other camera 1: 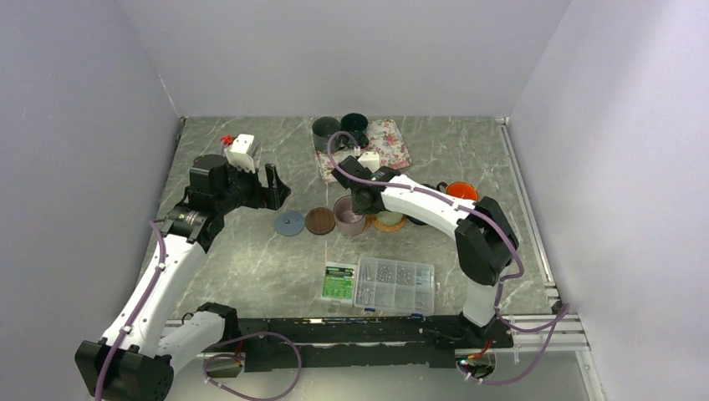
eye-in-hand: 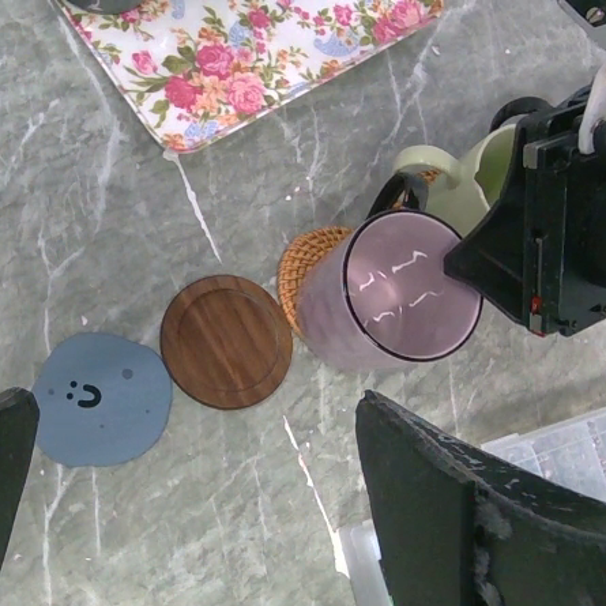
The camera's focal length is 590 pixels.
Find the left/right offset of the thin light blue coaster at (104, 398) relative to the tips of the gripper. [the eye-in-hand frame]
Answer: Left: 6.5 centimeters.
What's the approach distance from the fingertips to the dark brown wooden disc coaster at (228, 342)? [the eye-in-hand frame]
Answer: 16.0 centimeters.
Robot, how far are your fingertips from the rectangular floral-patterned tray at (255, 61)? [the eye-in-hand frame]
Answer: 37.2 centimeters.
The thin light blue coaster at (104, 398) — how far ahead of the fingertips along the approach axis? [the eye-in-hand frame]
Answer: 11.7 centimeters.
